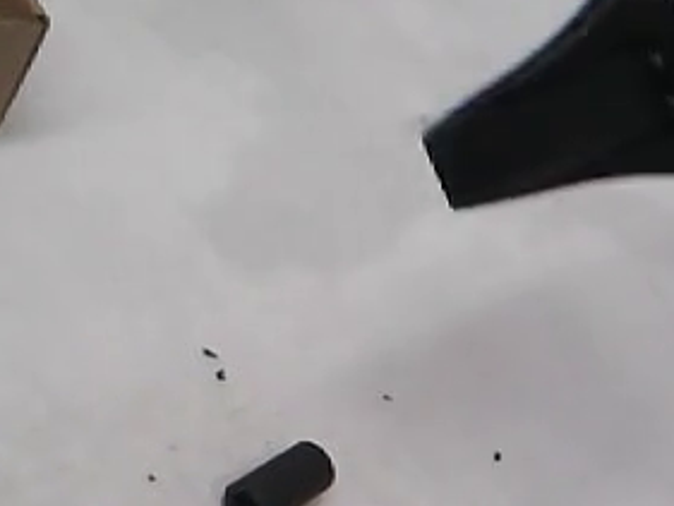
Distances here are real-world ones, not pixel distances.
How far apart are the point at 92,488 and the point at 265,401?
74mm

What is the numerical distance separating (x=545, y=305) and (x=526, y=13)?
24.3 centimetres

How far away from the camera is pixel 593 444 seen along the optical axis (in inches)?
18.32

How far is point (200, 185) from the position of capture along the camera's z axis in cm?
44.3

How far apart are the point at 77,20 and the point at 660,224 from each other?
0.32 m

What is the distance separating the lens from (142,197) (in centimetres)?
42.2

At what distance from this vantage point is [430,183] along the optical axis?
0.53 metres

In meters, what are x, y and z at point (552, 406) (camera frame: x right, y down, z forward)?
(0.086, 0.061, 0.468)

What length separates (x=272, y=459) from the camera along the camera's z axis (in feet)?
1.23

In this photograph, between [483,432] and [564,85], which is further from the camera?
[483,432]

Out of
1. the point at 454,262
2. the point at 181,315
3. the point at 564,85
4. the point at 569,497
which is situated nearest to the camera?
the point at 564,85

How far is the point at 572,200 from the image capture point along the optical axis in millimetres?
581

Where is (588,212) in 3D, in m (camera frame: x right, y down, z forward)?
(0.124, -0.020, 0.583)

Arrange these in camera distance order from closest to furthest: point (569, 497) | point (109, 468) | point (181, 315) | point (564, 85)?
point (564, 85) → point (109, 468) → point (181, 315) → point (569, 497)

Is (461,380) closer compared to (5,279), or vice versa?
(5,279)

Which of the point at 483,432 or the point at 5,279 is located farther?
the point at 483,432

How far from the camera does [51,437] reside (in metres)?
0.34

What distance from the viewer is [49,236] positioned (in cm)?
38.7

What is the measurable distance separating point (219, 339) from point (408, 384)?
0.253ft

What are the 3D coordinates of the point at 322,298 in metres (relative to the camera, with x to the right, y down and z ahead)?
(-0.005, 0.017, 0.438)

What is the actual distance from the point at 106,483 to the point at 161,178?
134mm

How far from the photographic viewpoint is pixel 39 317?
1.191 feet

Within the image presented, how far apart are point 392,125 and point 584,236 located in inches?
4.27
